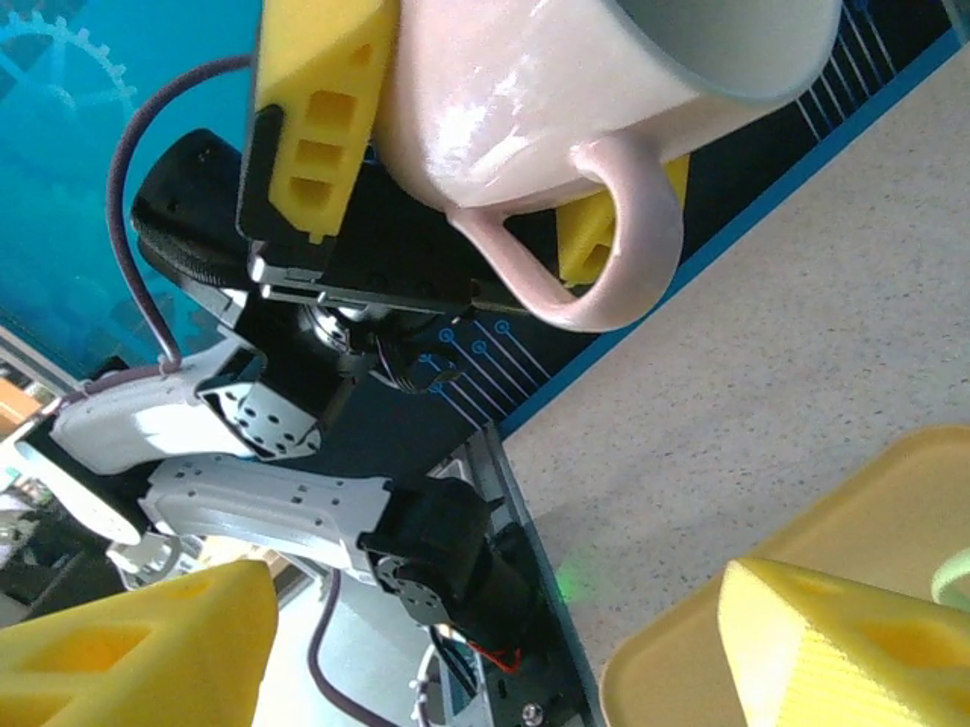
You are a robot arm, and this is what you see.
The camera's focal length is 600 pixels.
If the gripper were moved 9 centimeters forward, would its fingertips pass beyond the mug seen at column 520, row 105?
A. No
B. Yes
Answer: B.
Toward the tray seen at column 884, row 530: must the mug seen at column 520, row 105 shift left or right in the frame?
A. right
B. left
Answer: A.
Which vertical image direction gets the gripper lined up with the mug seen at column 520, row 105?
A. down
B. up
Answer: B.
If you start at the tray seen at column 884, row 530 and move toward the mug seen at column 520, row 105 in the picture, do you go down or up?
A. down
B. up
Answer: B.
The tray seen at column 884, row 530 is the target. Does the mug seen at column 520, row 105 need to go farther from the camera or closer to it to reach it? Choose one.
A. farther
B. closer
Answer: A.
